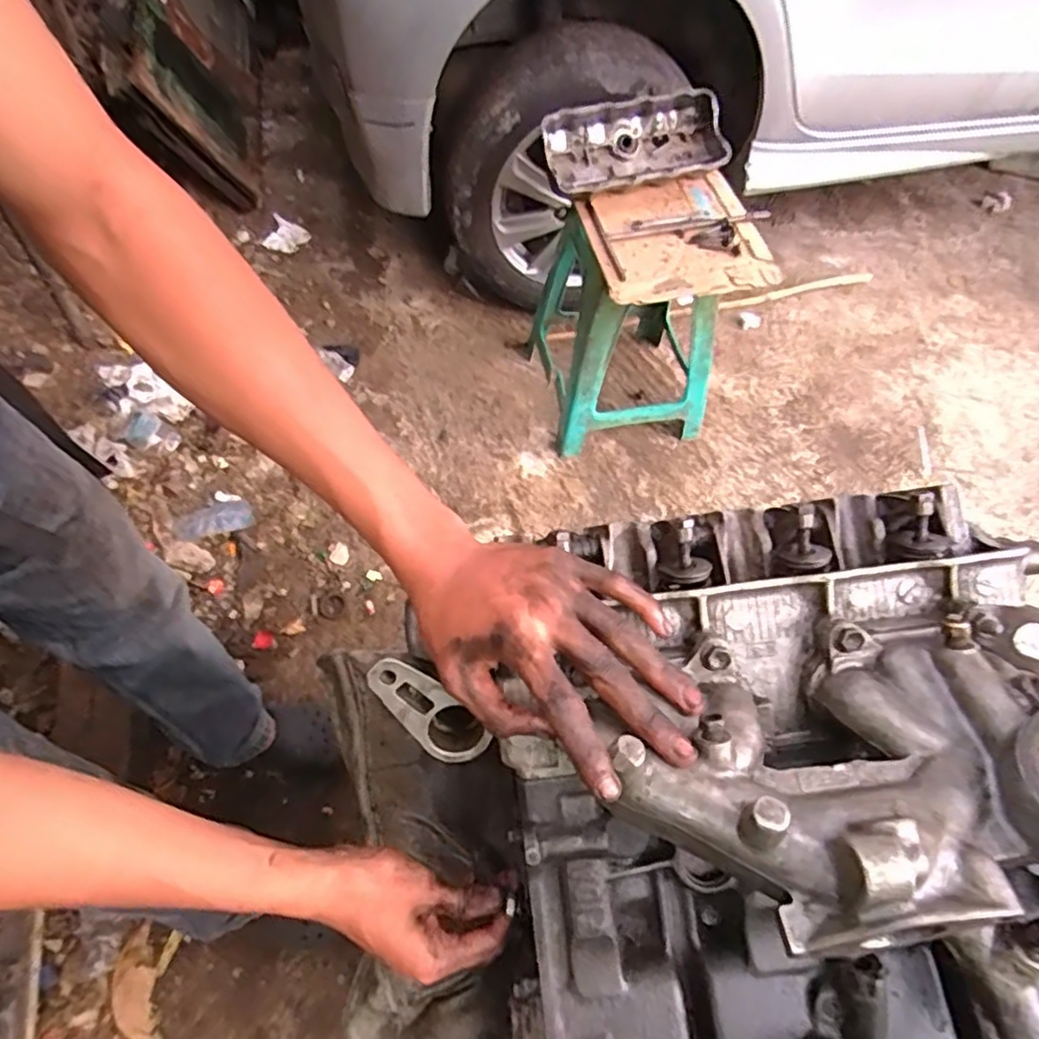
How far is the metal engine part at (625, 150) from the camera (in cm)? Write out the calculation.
Edge pixels: (545, 159), (719, 123)
Real span ≈ 31.5 cm
Span in the image = √((719 - 545)² + (159 - 123)²) = 178 px
Focal length ≈ 660 px
Distance = focal length · real span / span in the image = 660 · 31.5 / 178 = 116.8 cm
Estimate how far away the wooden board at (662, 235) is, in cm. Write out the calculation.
Edge pixels: (595, 258), (756, 227)
Real span ≈ 27.9 cm
Span in the image = √((756 - 595)² + (258 - 227)²) = 164 px
Distance = focal length · real span / span in the image = 660 · 27.9 / 164 = 112.3 cm
